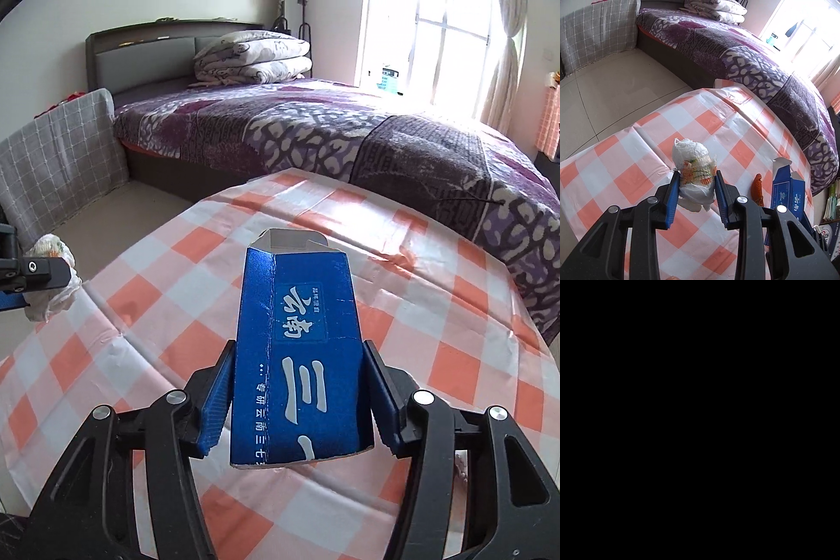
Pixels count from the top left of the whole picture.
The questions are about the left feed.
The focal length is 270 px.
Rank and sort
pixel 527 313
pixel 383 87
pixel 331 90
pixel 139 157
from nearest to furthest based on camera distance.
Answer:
pixel 527 313
pixel 139 157
pixel 331 90
pixel 383 87

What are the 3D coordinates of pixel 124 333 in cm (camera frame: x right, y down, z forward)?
(-16.5, 5.5, 24.1)

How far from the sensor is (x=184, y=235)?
1.144 ft

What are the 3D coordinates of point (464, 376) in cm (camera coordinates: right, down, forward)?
(17.9, 9.6, 20.2)

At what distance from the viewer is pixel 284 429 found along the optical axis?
0.084 meters

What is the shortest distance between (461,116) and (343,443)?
5.430ft

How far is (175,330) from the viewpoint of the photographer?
0.810 ft

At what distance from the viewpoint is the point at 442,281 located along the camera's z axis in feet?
0.918

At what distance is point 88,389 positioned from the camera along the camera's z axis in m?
0.194

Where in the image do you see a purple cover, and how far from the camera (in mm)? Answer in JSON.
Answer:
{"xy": [388, 138], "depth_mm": 432}

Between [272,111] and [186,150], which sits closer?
[272,111]

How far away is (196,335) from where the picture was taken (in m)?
0.244

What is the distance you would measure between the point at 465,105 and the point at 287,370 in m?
2.601

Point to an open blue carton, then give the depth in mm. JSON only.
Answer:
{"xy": [302, 349], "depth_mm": 105}

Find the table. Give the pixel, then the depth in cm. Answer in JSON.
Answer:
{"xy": [453, 302], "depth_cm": 26.0}

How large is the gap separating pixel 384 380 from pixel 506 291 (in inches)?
13.97

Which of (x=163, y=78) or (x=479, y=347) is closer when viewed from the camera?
(x=479, y=347)

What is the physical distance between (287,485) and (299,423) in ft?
0.394

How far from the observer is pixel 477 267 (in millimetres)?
308

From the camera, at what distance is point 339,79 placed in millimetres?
1952
